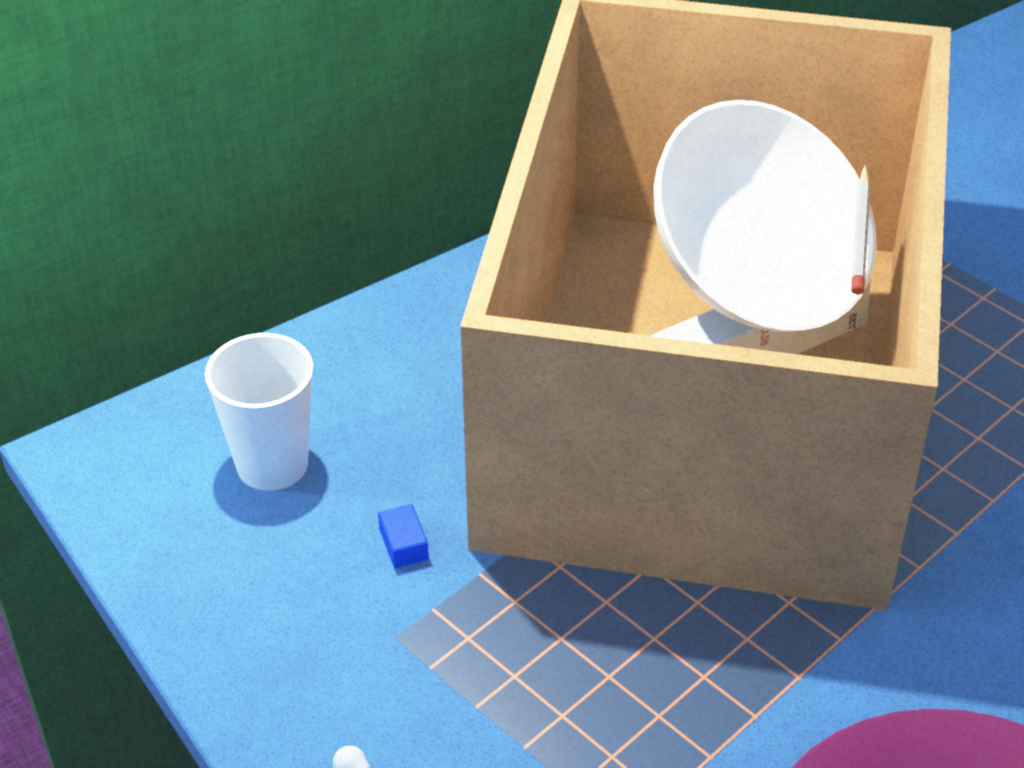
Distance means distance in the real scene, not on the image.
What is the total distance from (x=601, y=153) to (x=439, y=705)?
1.736 feet

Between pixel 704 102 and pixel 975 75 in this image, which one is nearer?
pixel 704 102

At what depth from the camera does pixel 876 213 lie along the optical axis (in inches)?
59.96

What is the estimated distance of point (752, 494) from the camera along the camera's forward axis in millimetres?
1222

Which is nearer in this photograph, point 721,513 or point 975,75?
point 721,513

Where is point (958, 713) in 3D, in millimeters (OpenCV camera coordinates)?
(290, 214, 1186)

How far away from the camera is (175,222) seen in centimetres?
154.2

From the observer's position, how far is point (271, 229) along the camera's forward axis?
1.61m

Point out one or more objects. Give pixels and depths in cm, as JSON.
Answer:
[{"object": "pencil", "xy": [860, 234], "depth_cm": 133.9}, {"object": "bowl", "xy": [760, 216], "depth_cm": 138.5}]

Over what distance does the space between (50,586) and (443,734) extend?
2.120 ft

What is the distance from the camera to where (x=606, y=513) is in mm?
1263

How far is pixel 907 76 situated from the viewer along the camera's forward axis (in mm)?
1425

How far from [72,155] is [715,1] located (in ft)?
2.18

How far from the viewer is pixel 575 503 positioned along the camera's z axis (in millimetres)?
1262

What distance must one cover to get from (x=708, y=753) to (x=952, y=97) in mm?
781

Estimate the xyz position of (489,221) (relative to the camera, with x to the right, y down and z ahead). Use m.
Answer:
(-0.022, -0.158, 1.770)

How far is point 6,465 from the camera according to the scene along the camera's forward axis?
140.1 centimetres

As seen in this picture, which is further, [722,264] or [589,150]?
[589,150]
